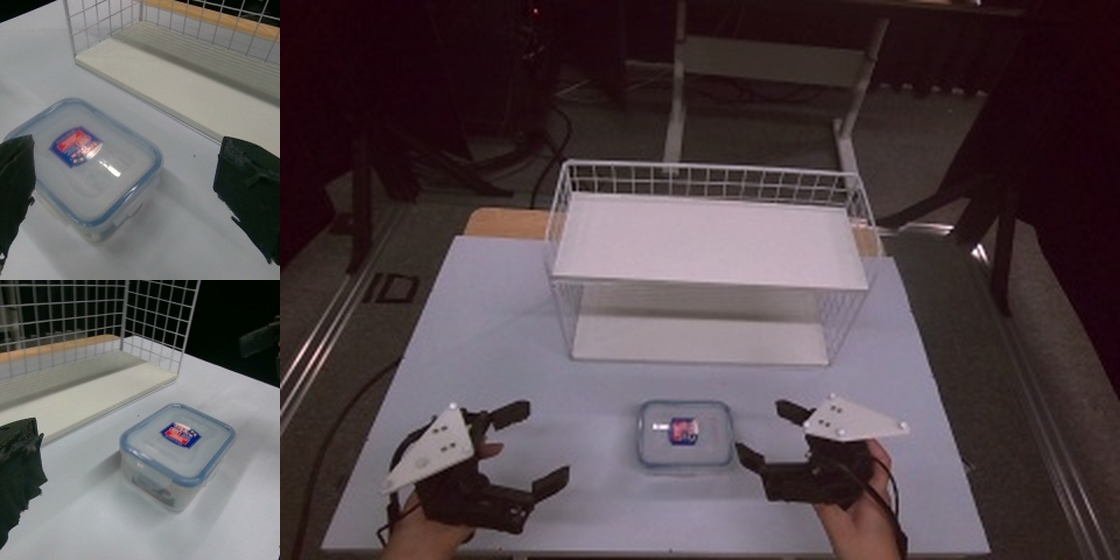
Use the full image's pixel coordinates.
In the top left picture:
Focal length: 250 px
> Figure out whether the container located at (87, 167) or point (90, 101) is nearer the camera.
The container located at (87, 167)
> What distance is point (42, 114) from the camera at?
231 mm
> camera to point (201, 263) distance pls
202 mm
> At what distance from the camera does point (5, 231) appear?
68 mm
> What distance is point (205, 267) from the camera at?
200 mm
> whats closer to the camera point (150, 217) or point (30, 165)
Point (30, 165)
